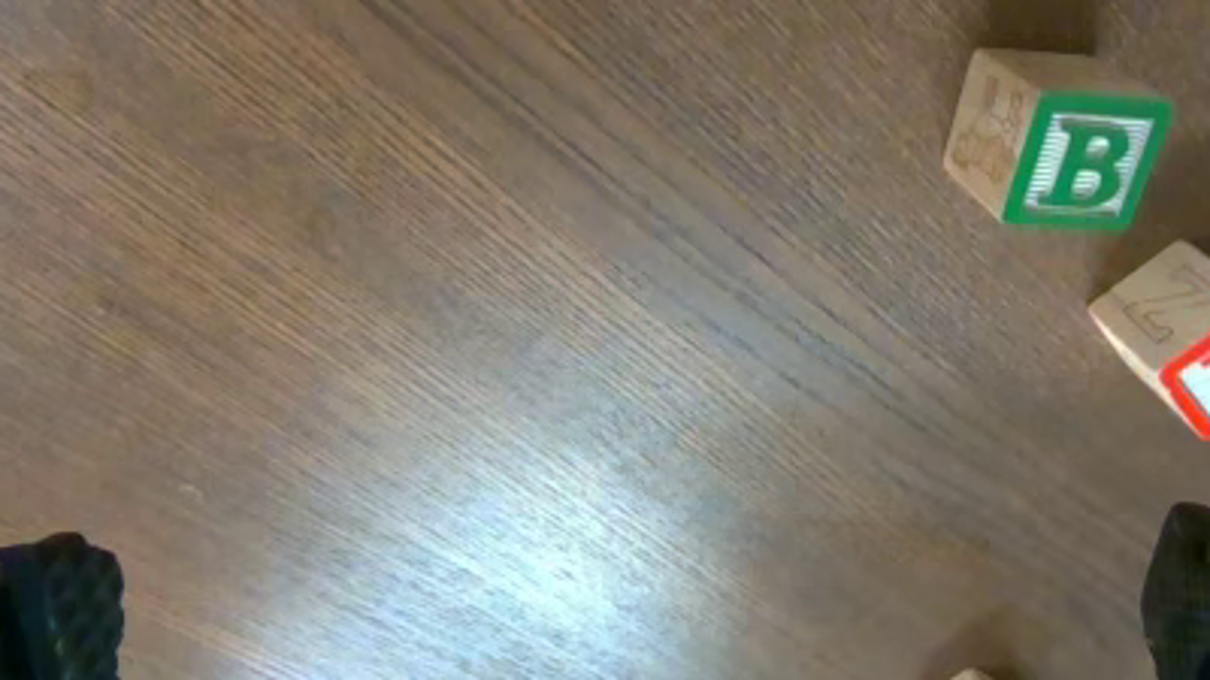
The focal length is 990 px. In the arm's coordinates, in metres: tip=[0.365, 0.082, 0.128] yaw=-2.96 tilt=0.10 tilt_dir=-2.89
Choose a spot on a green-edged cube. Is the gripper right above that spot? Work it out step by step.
Green-edged cube: at (1063, 125)
Spot straight below the gripper: (540, 122)
Error right in the image: about 0.103 m
Error up in the image: about 0.008 m
Image right, in the arm's axes = (cos(yaw), sin(yaw)) = (cos(-2.96), sin(-2.96)) = (-0.984, -0.181)
Image up, in the arm's axes = (-sin(yaw), cos(yaw)) = (0.181, -0.984)
Move = error right * image right + error up * image up = 0.103 * (-0.984, -0.181) + 0.008 * (0.181, -0.984) = (-0.100, -0.027) m
Goal = tip + move = (0.365, 0.082) + (-0.100, -0.027) = (0.265, 0.055) m
Distance to move = sqrt((-0.100)^2 + (-0.027)^2) = 0.104 m
Lined up (within 0.02 m)? 0.104 >= 0.02, so no
